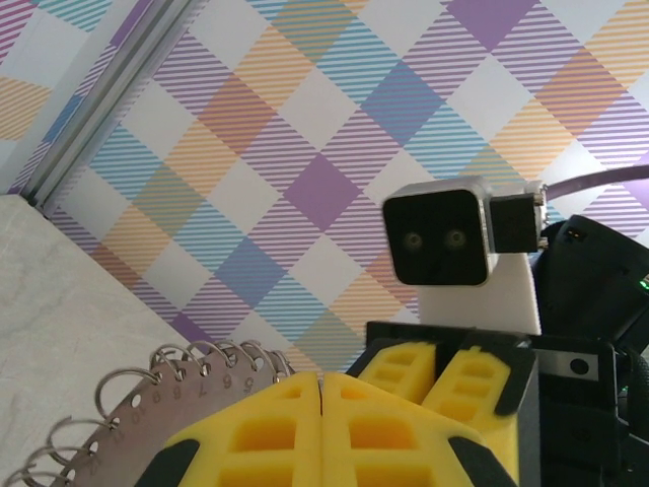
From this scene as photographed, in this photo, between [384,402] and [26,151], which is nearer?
[384,402]

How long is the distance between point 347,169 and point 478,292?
18.15 inches

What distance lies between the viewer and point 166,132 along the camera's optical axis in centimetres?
61.8

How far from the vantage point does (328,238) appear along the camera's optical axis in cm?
63.3

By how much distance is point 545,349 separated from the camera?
0.499 ft

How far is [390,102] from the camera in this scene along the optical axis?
23.00 inches

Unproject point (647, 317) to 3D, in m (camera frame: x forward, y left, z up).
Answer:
(0.201, -0.168, -0.037)

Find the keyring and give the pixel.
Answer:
(99,389)

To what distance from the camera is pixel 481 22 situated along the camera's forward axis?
0.55 meters

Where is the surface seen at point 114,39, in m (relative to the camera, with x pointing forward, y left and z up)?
(0.543, 0.282, 0.284)

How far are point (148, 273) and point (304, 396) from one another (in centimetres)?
65.2

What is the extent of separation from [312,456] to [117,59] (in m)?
0.66

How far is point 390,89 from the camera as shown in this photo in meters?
0.58

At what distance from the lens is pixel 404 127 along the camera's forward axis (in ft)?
1.94

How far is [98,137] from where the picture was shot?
61.7 centimetres

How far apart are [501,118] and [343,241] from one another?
29.5cm

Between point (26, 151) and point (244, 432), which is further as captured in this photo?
point (26, 151)

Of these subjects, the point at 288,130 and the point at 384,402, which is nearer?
the point at 384,402
